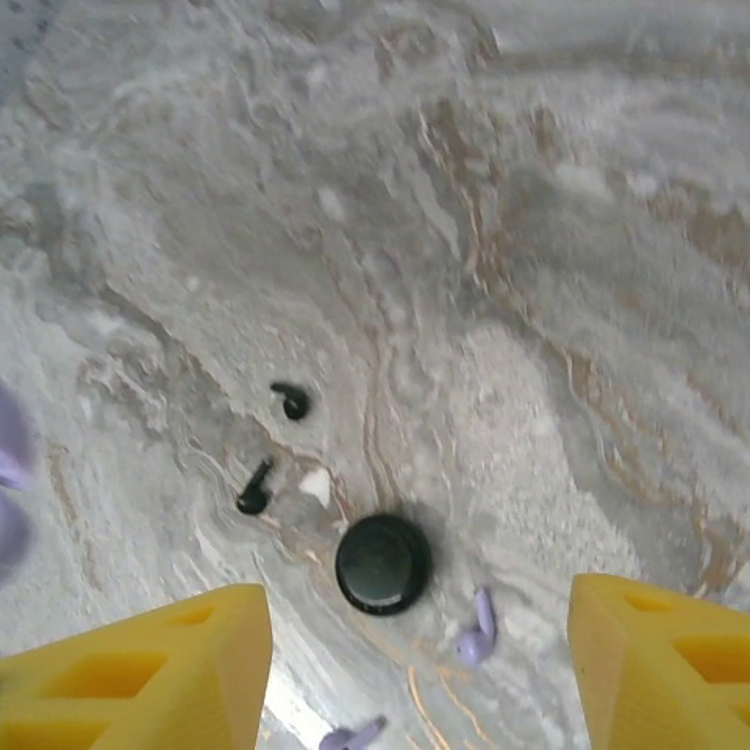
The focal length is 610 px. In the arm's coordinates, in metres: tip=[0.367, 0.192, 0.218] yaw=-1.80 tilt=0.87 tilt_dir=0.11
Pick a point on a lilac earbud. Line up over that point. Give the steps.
Lilac earbud: pixel (477, 641)
Where the gripper would land: (588, 604)
Offset right in the image ≈ -0.051 m
Offset up in the image ≈ -0.015 m
Image right, in the arm's axes = (cos(yaw), sin(yaw)) = (cos(-1.80), sin(-1.80)) = (-0.227, -0.974)
Image up, in the arm's axes = (-sin(yaw), cos(yaw)) = (0.974, -0.227)
Move = offset right × image right + offset up × image up = -0.051 × (-0.227, -0.974) + (-0.015) × (0.974, -0.227) = (-0.003, 0.053) m
Goal = tip + move = (0.367, 0.192) + (-0.003, 0.053) = (0.364, 0.245) m
Distance to move = √((-0.003)² + 0.053²) = 0.053 m
Already lined up (within 0.02 m)? 0.053 ≥ 0.02, so no
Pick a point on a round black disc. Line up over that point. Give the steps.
Round black disc: pixel (383, 553)
Where the gripper would land: (588, 604)
Offset right in the image ≈ -0.091 m
Offset up in the image ≈ 0.025 m
Image right, in the arm's axes = (cos(yaw), sin(yaw)) = (cos(-1.80), sin(-1.80)) = (-0.227, -0.974)
Image up, in the arm's axes = (-sin(yaw), cos(yaw)) = (0.974, -0.227)
Move = offset right × image right + offset up × image up = -0.091 × (-0.227, -0.974) + 0.025 × (0.974, -0.227) = (0.045, 0.083) m
Goal = tip + move = (0.367, 0.192) + (0.045, 0.083) = (0.412, 0.275) m
Distance to move = √(0.045² + 0.083²) = 0.094 m
Already lined up (within 0.02 m)? 0.094 ≥ 0.02, so no
